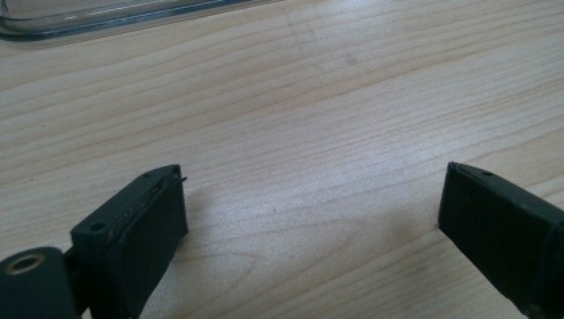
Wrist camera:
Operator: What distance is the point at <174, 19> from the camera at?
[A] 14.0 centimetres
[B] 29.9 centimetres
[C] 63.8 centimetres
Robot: [A]
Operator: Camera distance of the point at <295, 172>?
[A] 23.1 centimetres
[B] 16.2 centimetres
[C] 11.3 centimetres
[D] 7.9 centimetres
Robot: [C]
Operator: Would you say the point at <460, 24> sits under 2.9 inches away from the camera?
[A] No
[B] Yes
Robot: [A]
